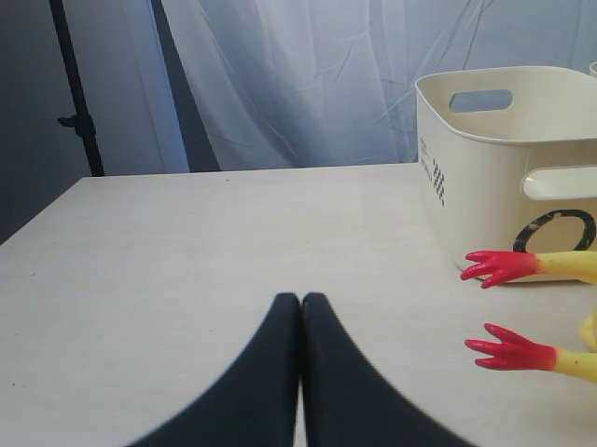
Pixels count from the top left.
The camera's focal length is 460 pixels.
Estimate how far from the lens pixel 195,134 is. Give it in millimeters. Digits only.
1023

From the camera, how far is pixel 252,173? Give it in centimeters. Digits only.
69.9

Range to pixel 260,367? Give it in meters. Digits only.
0.080

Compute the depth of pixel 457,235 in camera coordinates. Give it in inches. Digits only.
16.5

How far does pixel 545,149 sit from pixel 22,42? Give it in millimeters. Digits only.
996

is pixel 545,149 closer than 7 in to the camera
No.

